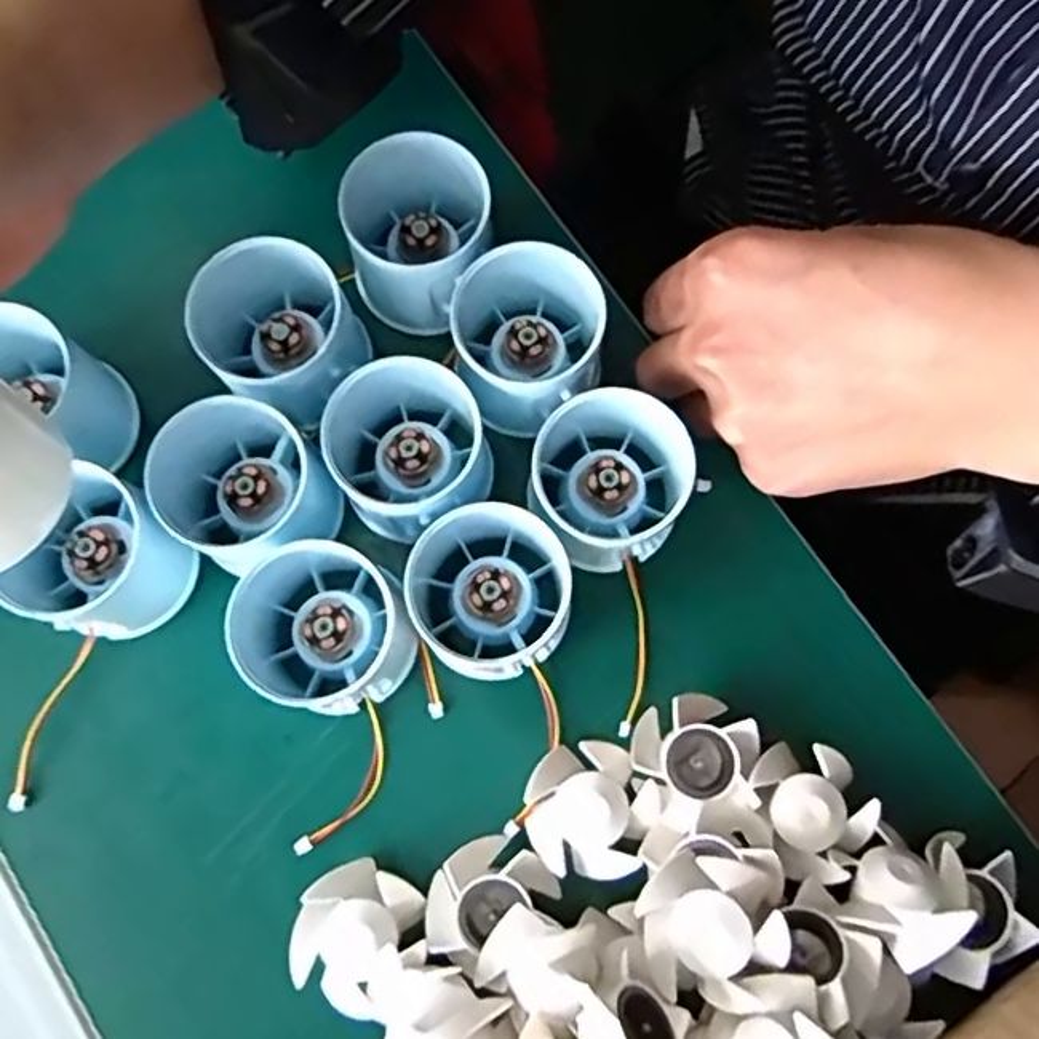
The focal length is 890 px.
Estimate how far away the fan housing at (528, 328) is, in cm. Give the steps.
Edge pixels: (528, 241), (528, 438)
True span: about 7.0 cm
Span in pixels = 438 - 241 = 197 px
Distance from the camera = focal length * true span / span in pixels = 890 * 7.0 / 197 = 31.6 cm
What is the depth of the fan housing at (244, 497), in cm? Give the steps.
Edge pixels: (188, 405), (275, 548)
True span: about 5.8 cm
Span in pixels = sqrt((275 - 188)^2 + (548 - 405)^2) = 167 px
Distance from the camera = focal length * true span / span in pixels = 890 * 5.8 / 167 = 30.9 cm
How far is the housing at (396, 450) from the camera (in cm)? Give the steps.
Edge pixels: (362, 366), (449, 511)
True span: about 5.9 cm
Span in pixels = sqrt((449 - 362)^2 + (511 - 366)^2) = 169 px
Distance from the camera = focal length * true span / span in pixels = 890 * 5.9 / 169 = 31.1 cm
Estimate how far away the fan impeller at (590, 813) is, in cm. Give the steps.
Edge pixels: (562, 747), (562, 878)
True span: about 4.4 cm
Span in pixels = 878 - 747 = 131 px
Distance from the camera = focal length * true span / span in pixels = 890 * 4.4 / 131 = 29.9 cm
